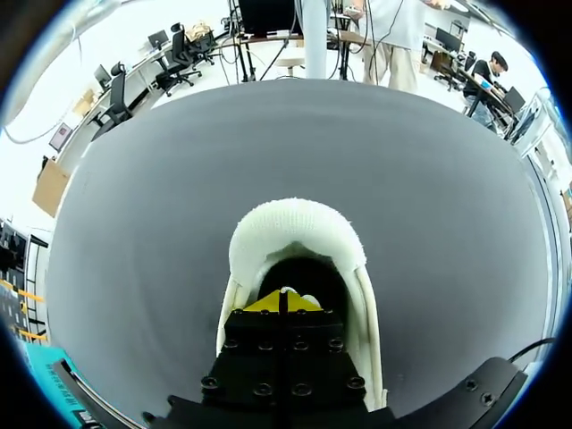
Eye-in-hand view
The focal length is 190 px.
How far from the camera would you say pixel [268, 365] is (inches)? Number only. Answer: 2.1
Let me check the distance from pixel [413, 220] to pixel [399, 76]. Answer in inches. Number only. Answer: 46.0
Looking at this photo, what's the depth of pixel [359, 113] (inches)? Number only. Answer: 9.5
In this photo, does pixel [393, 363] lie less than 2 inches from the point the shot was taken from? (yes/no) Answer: no
